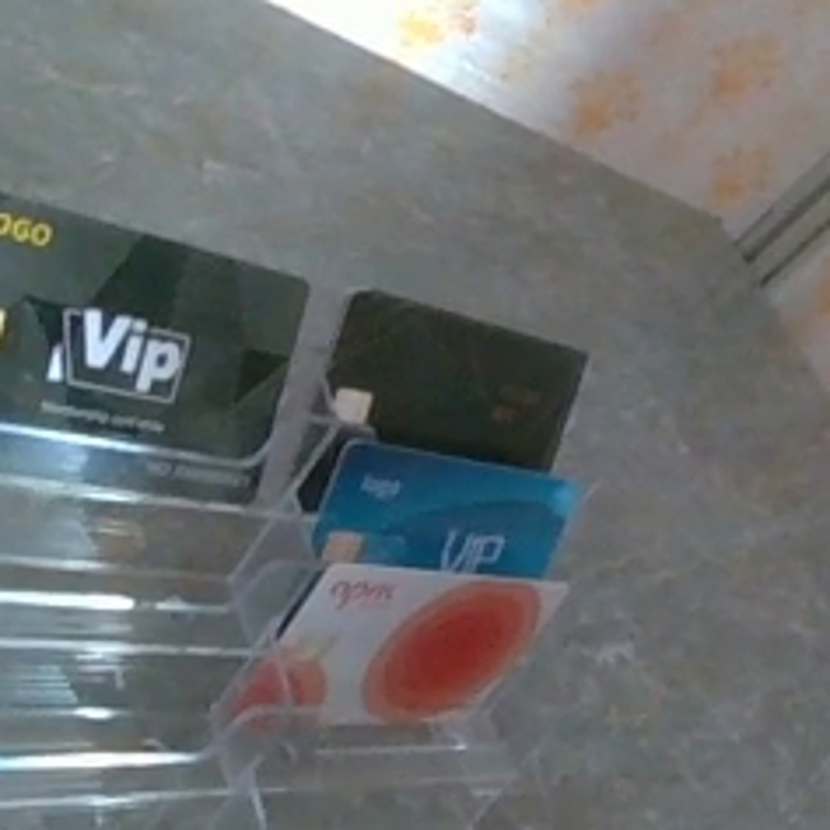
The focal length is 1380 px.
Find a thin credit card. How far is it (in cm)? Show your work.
Location: (422, 509)
Edge pixels: (440, 569), (454, 461)
Apparent size = √((454 − 440)² + (569 − 461)²) = 109 px
Physical size ≈ 2.9 cm
Distance from the camera = focal length × physical size / apparent size = 1380 × 2.9 / 109 = 36.7 cm
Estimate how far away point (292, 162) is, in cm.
59.0
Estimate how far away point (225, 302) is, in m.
0.302
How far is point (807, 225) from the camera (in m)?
0.954
